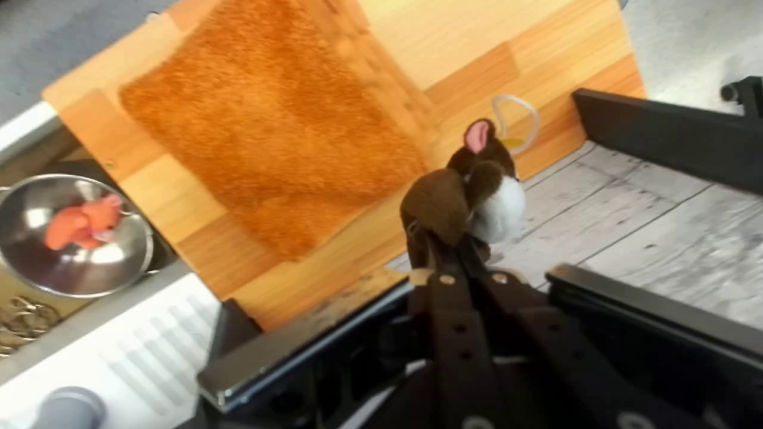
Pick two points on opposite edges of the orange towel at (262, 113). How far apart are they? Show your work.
Actual span ≈ 16.5 cm
Opposite edges: (193, 34), (353, 217)
Span in the image = √((353 − 193)² + (217 − 34)²) = 243 px
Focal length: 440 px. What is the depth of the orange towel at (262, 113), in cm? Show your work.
Distance = focal length × actual span ÷ span in the image = 440 × 16.5 ÷ 243 = 29.9 cm
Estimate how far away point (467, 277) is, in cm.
13.4
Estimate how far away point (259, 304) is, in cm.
37.2
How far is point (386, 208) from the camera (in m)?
0.355
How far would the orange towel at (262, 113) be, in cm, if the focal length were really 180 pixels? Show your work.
Distance = focal length × actual span ÷ span in the image = 180 × 16.5 ÷ 243 = 12.2 cm
